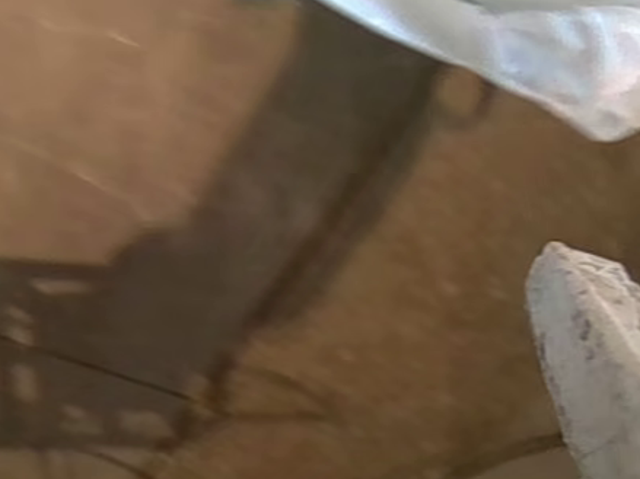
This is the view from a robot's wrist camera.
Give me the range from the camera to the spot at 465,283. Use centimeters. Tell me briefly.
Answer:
Measured from the camera, the spot at 465,283 is 68.6 cm away.
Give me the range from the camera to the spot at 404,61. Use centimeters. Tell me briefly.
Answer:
Measured from the camera, the spot at 404,61 is 58.4 cm away.
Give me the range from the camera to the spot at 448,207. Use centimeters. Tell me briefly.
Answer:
Measured from the camera, the spot at 448,207 is 64.7 cm away.
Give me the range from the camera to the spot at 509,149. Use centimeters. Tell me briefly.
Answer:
Measured from the camera, the spot at 509,149 is 63.0 cm away.
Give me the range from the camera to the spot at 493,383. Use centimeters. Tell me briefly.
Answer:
Measured from the camera, the spot at 493,383 is 74.8 cm away.
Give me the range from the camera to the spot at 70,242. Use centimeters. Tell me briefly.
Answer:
Measured from the camera, the spot at 70,242 is 59.9 cm away.
